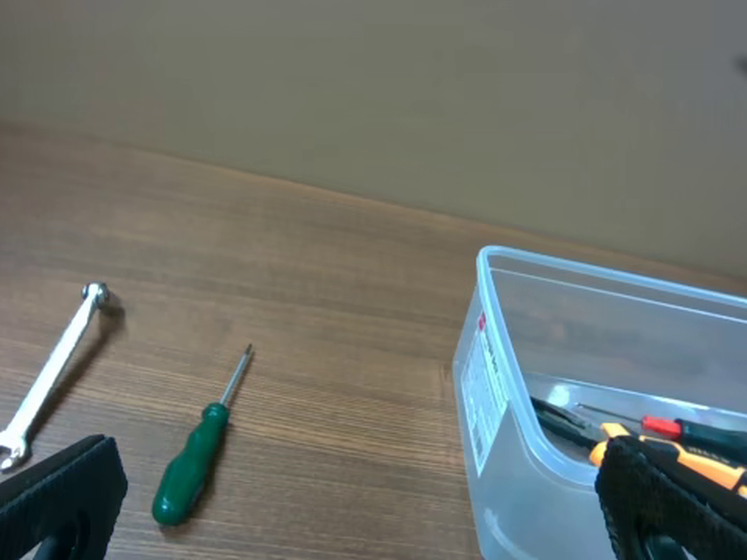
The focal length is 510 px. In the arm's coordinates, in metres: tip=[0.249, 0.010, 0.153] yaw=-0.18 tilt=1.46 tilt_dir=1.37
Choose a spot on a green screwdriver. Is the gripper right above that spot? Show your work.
Green screwdriver: at (189, 467)
Going straight down, the gripper lands: below the image
Error right in the image ≈ -0.057 m
Error up in the image ≈ 0.101 m
Image right, in the arm's axes = (cos(yaw), sin(yaw)) = (cos(-0.18), sin(-0.18)) = (0.984, -0.179)
Image up, in the arm's axes = (-sin(yaw), cos(yaw)) = (0.179, 0.984)
Move = error right × image right + error up × image up = -0.057 × (0.984, -0.179) + 0.101 × (0.179, 0.984) = (-0.038, 0.110) m
Target = tip + move = (0.249, 0.010) + (-0.038, 0.110) = (0.211, 0.120) m
Distance to move = √((-0.038)² + 0.110²) = 0.116 m
Lined up (within 0.02 m)? 0.116 ≥ 0.02, so no
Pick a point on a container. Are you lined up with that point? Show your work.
Container: at (624, 343)
Going straight down, the gripper lands: below the image
Error right in the image ≈ 0.222 m
Error up in the image ≈ 0.230 m
Image right, in the arm's axes = (cos(yaw), sin(yaw)) = (cos(-0.18), sin(-0.18)) = (0.984, -0.179)
Image up, in the arm's axes = (-sin(yaw), cos(yaw)) = (0.179, 0.984)
Move = error right × image right + error up × image up = 0.222 × (0.984, -0.179) + 0.230 × (0.179, 0.984) = (0.260, 0.187) m
Target = tip + move = (0.249, 0.010) + (0.260, 0.187) = (0.509, 0.197) m
Distance to move = √(0.260² + 0.187²) = 0.320 m
Lined up (within 0.02 m)? 0.320 ≥ 0.02, so no
